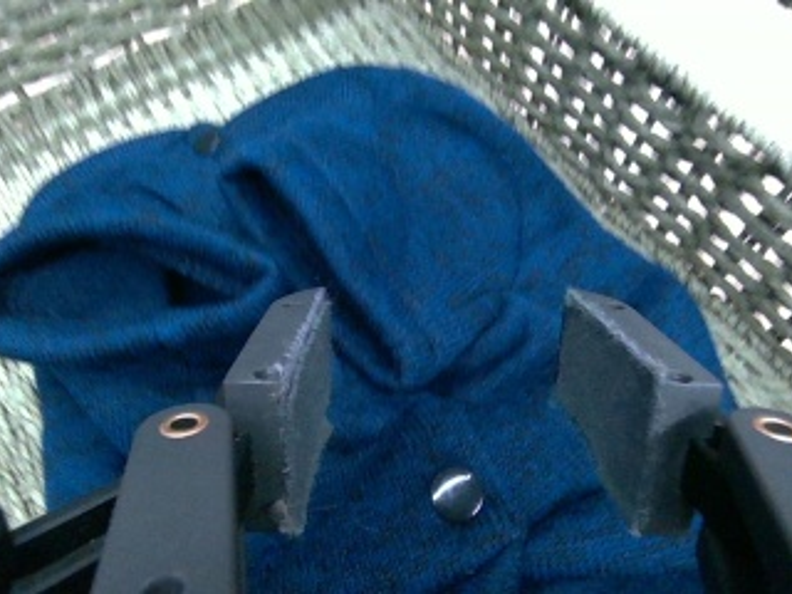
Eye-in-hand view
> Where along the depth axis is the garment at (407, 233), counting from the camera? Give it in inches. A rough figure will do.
Close to 7 in.
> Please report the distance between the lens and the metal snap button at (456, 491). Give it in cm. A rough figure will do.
It's about 12 cm away.
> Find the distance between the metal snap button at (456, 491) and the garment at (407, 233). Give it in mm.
Estimated: 79 mm.
